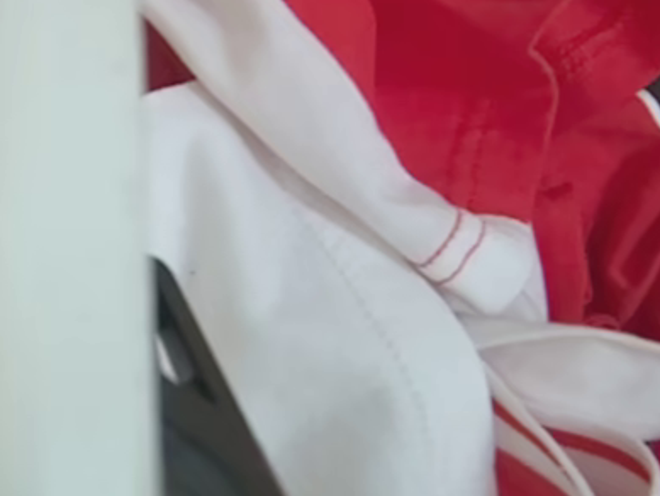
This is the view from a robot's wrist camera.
**Question:** Would the surface at (596, 72) be more than 10 centimeters from the camera in this shot? Answer yes or no.
**Answer:** Yes

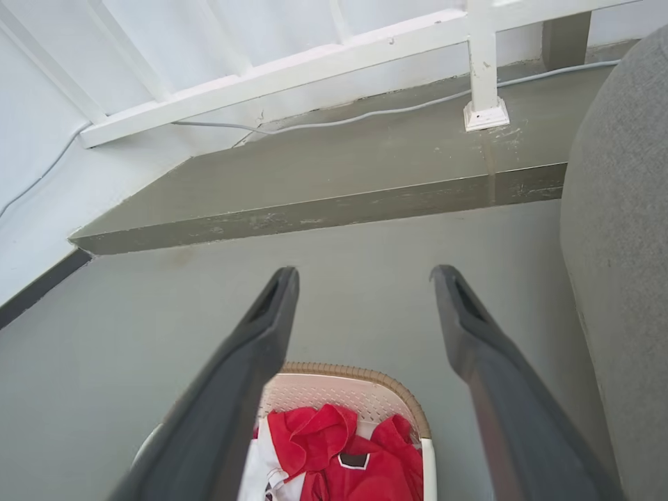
**Question:** Would the surface at (396, 462) be more than 68 centimeters from the camera in this shot? Answer yes or no.
**Answer:** No

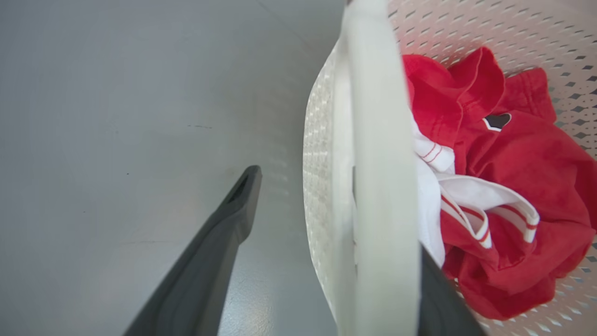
**Question:** Would the surface at (459, 193) be more than 6 centimeters from the camera in this shot? Answer yes or no.
**Answer:** Yes

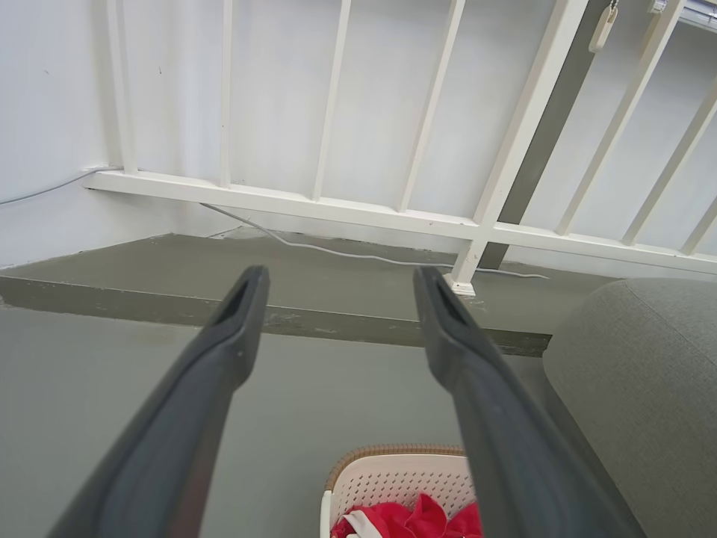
**Question:** Would the surface at (568, 298) be more than 50 centimeters from the camera in this shot? Answer yes or no.
**Answer:** Yes

